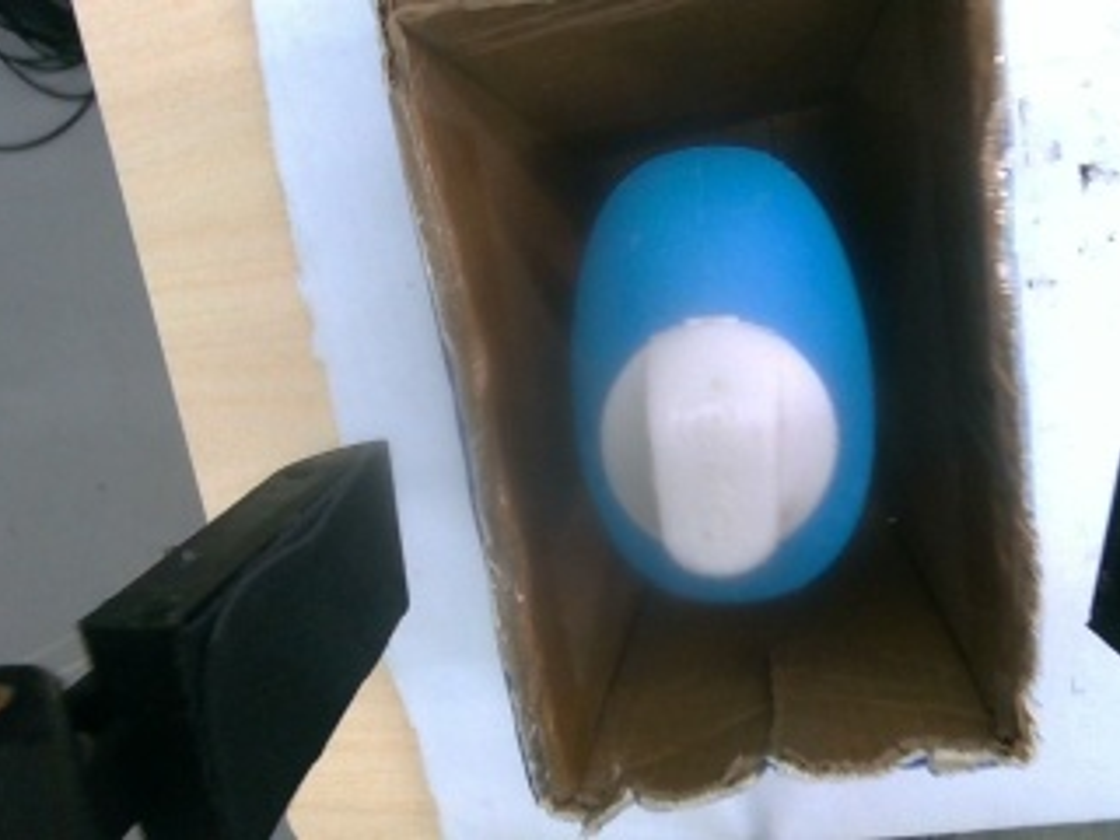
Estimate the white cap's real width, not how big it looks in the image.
About 1.3 inches.
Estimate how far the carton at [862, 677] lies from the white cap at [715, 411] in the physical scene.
It comes to 3.9 inches.
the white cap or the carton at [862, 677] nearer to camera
The white cap is closest.
